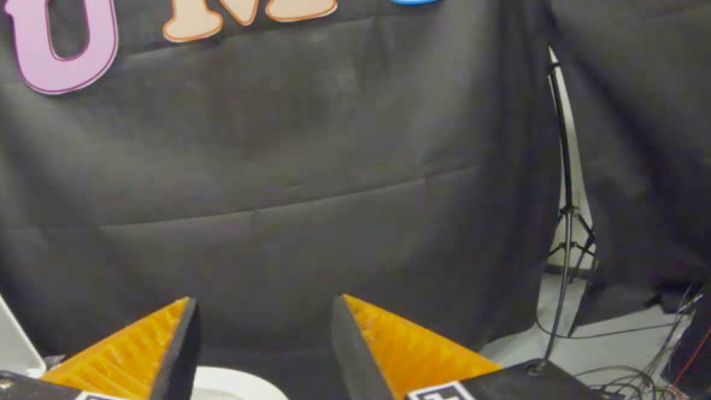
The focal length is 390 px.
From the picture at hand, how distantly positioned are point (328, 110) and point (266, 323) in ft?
1.61

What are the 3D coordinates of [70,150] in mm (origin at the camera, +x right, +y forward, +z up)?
(-513, 564, 83)

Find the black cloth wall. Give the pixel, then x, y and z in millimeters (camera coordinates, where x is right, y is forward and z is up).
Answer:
[236,166], at (-210, 665, 65)

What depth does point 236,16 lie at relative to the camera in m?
0.62

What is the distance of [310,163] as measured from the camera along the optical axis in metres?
0.71

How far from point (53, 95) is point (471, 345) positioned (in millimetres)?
1188

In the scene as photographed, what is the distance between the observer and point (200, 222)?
2.160ft

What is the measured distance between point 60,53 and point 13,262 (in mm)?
505

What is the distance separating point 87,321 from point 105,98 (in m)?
0.52

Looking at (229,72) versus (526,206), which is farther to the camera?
(526,206)

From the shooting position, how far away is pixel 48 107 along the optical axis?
1.763 feet

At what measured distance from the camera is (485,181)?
0.84m

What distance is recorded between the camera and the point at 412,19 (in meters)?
0.73

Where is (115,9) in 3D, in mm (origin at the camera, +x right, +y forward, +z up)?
(-451, 547, 408)

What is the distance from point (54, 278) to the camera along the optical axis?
581mm

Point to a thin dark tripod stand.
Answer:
(565,215)

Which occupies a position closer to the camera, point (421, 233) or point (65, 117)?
point (65, 117)

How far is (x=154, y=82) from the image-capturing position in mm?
597
